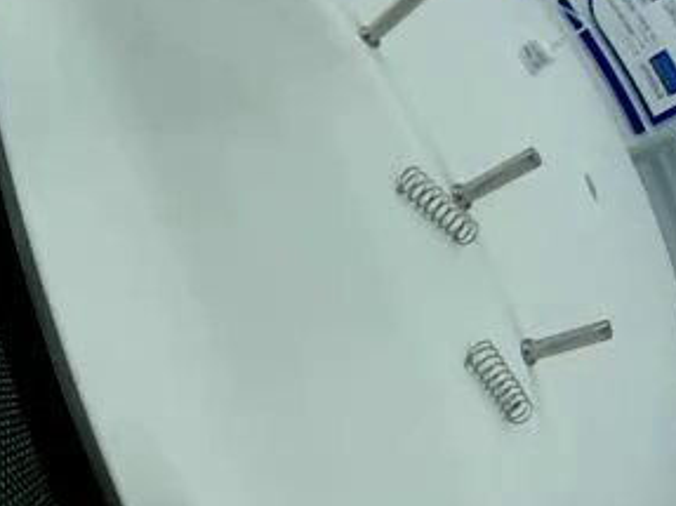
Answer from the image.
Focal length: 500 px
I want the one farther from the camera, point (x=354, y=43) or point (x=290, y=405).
Point (x=354, y=43) is the farther one.
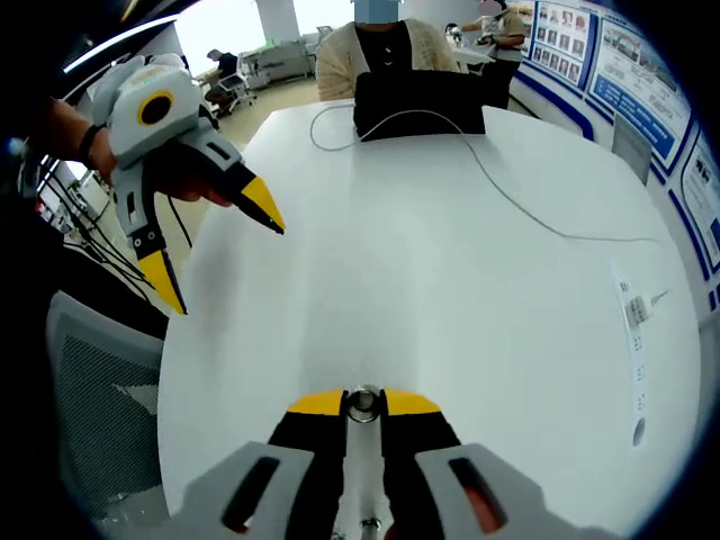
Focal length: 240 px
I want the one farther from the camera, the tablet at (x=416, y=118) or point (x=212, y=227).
The tablet at (x=416, y=118) is the farther one.
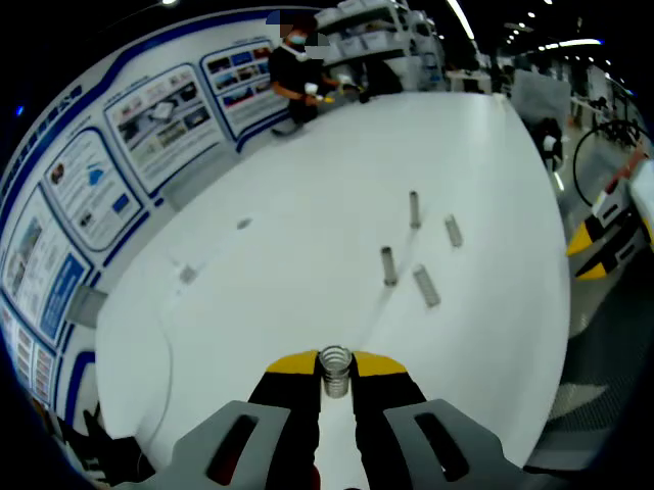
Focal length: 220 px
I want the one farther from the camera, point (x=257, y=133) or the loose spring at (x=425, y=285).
Point (x=257, y=133) is the farther one.
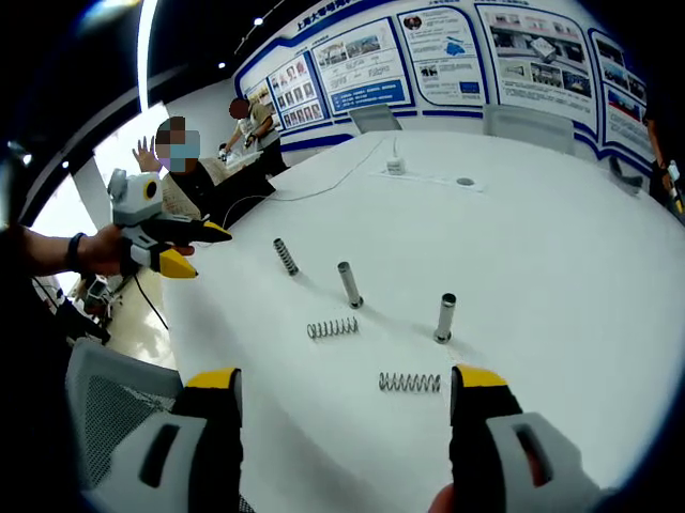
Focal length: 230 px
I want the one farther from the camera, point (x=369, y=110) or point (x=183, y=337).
Point (x=369, y=110) is the farther one.
